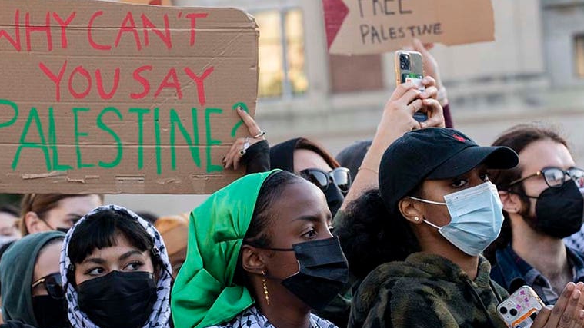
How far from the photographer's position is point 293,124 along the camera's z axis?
24710 millimetres

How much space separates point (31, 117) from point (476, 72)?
65.6ft

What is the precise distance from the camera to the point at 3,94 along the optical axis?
4.45 meters

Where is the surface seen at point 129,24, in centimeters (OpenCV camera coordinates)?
(-59, -51, 466)

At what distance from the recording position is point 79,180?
449 centimetres

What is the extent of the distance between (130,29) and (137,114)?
32 centimetres

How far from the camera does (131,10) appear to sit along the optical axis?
183 inches

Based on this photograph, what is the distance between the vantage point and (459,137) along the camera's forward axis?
4215 millimetres

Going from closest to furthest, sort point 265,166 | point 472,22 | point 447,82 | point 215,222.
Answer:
point 215,222
point 265,166
point 472,22
point 447,82

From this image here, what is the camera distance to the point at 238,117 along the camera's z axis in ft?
15.2

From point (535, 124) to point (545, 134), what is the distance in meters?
0.23

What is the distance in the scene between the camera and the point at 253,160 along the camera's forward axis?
4483 millimetres

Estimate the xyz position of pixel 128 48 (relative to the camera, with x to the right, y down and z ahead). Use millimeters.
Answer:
(-590, -417, 4630)

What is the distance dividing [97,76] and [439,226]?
137 centimetres

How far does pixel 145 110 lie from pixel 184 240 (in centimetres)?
173

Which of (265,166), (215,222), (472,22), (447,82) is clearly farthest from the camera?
(447,82)

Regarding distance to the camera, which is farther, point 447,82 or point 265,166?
point 447,82

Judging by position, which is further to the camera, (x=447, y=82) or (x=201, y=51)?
(x=447, y=82)

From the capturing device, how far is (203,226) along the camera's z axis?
12.0 ft

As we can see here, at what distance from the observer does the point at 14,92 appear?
448cm

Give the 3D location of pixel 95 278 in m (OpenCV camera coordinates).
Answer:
(-0.66, 0.38, 4.29)

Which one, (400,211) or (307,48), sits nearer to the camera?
(400,211)

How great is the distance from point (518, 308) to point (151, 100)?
1495 mm
